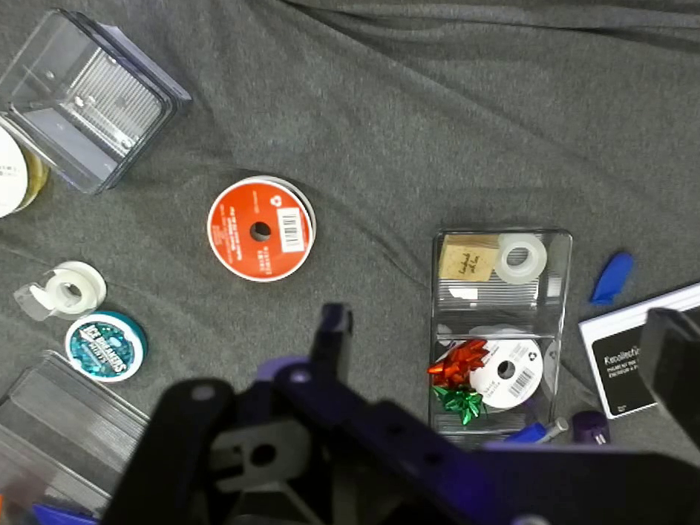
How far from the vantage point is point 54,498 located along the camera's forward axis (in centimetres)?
64.9

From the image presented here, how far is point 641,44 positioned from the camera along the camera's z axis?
1.562 ft

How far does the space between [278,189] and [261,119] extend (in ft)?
0.225

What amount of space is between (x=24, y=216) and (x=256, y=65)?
0.278 meters

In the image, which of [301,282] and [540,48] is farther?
[301,282]

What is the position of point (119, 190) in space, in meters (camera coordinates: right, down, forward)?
(-0.225, -0.070, 0.559)

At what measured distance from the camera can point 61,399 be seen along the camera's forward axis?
635 mm

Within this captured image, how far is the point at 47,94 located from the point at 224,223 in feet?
0.608

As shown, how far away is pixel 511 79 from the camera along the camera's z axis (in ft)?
1.625

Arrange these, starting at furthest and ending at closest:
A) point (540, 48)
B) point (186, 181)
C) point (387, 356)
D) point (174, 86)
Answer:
point (387, 356)
point (186, 181)
point (174, 86)
point (540, 48)

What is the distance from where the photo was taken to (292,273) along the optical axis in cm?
57.5

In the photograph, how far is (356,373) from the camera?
23.92 inches

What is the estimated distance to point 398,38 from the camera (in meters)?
0.491

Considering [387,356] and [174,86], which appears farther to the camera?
[387,356]

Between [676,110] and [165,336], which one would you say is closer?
[676,110]

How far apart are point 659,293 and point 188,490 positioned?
58.5 cm

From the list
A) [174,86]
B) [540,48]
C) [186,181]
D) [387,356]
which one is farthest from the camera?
[387,356]

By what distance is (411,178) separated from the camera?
1.749 feet

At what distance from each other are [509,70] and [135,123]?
346 mm

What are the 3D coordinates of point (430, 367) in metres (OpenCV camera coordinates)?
(0.082, 0.107, 0.546)

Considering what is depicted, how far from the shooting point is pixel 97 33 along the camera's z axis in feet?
1.562

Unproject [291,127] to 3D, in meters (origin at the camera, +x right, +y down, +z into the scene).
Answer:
(-0.055, -0.128, 0.527)

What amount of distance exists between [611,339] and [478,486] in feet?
1.807
